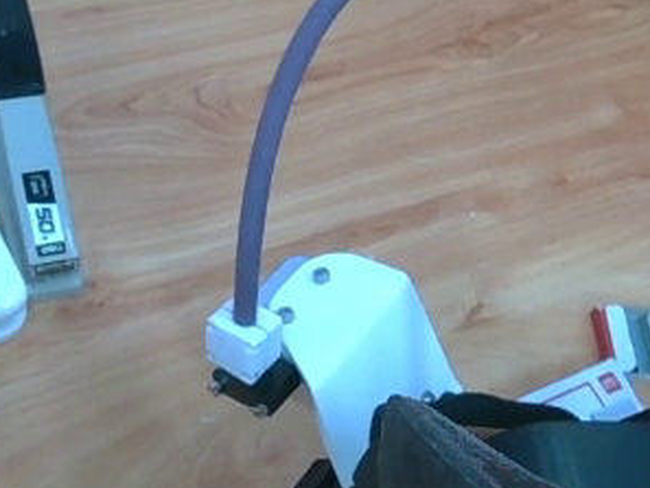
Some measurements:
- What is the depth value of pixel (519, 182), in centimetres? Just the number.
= 55.7
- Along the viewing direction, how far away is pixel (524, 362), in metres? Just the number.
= 0.498
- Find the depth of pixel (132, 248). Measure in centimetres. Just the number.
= 46.2
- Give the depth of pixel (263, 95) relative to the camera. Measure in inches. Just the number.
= 21.0
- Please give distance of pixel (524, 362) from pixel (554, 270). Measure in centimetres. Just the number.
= 6.1
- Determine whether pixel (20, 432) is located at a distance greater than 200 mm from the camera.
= Yes
